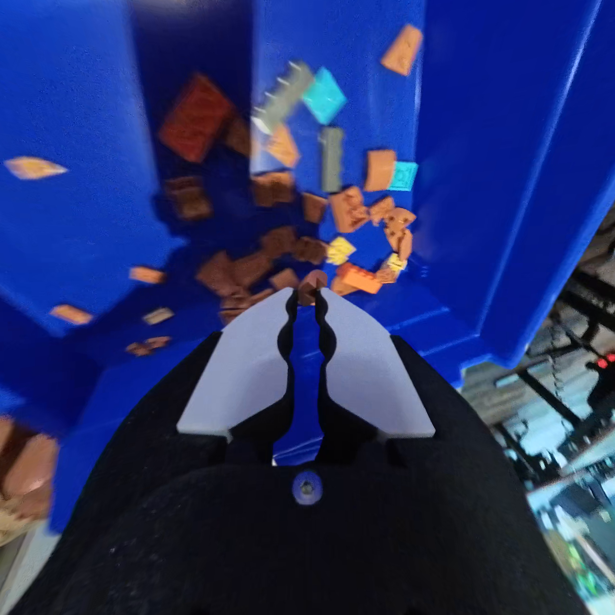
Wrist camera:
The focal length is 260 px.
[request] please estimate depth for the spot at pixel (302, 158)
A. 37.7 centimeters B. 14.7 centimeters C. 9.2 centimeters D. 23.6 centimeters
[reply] B
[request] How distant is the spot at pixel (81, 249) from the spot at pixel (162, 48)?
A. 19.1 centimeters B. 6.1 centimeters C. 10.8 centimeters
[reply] C
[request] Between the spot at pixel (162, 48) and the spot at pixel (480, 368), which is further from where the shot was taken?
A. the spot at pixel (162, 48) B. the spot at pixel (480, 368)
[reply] B
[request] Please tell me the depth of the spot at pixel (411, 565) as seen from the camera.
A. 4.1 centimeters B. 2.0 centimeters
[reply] A
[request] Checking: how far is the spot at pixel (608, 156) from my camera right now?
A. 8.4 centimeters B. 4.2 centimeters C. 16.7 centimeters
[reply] A
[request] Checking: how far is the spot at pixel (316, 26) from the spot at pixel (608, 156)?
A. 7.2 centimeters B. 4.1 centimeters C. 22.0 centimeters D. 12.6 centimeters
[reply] D
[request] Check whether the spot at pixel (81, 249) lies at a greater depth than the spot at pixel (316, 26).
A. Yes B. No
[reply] A
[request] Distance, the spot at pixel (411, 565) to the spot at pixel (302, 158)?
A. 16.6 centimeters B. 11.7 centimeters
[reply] A
